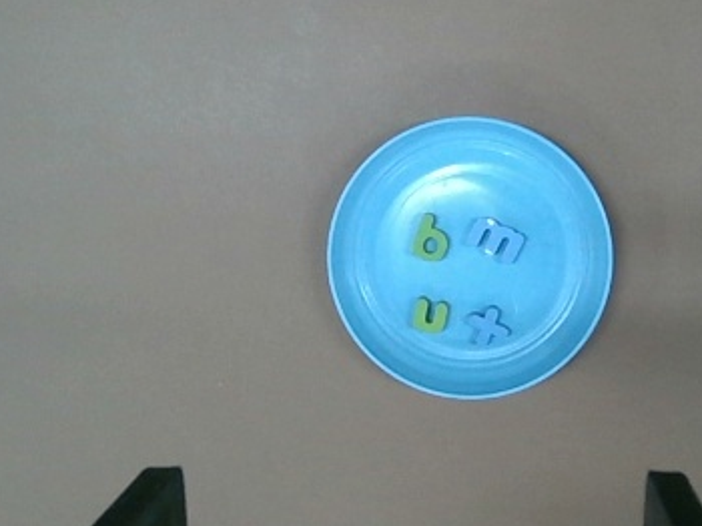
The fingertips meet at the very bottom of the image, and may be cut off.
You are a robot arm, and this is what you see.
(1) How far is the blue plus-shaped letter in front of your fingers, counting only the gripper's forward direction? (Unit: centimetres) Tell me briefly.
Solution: The blue plus-shaped letter: 39.9 centimetres.
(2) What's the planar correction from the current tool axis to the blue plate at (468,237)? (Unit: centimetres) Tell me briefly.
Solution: About 1.3 centimetres to the right and 1.5 centimetres up.
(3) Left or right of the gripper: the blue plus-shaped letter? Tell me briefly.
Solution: Confirmed: right.
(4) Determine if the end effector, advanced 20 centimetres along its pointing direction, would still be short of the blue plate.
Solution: Yes
